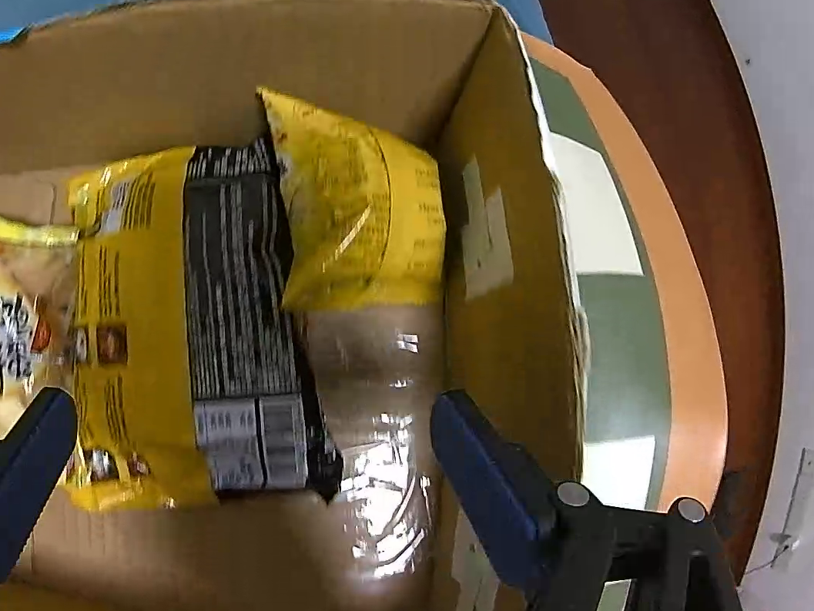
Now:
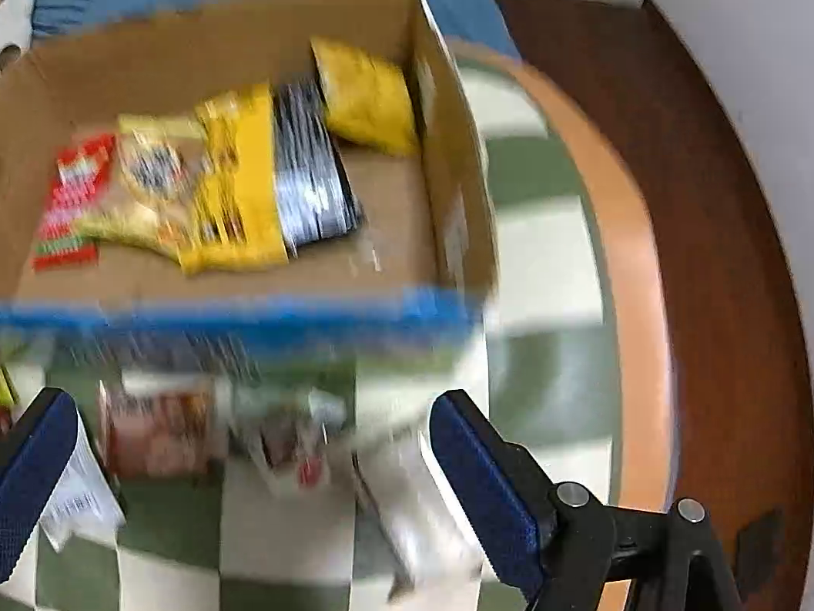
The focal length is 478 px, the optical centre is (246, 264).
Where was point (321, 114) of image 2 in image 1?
[276, 257]
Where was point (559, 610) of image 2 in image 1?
on the gripper
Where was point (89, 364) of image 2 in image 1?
out of view
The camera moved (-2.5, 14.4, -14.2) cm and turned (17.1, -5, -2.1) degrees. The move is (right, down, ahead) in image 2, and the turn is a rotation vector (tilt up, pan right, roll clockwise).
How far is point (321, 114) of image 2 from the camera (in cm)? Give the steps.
In image 1: (276, 257)
Lens distortion: small
Corrected for the turn = (276, 257) rotated by (-17.1, 5, 2.1) degrees = (318, 406)
Shift in y = 406 − 114 = 292 px
Pixels from centre = 406 − 264 = 142 px
Depth = (focal length × move down − pixels from centre × move ahead) / shift = (478 × 14.4 − 142 × (-14.2)) / 292 = (6883.2 − (-2016.4)) / 292 = 8899.6 / 292 = 30.5 cm
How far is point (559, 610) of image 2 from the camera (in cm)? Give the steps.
In image 1: it moves with the camera, so can't triangulate
Depth by eye ≈ 4.3 cm
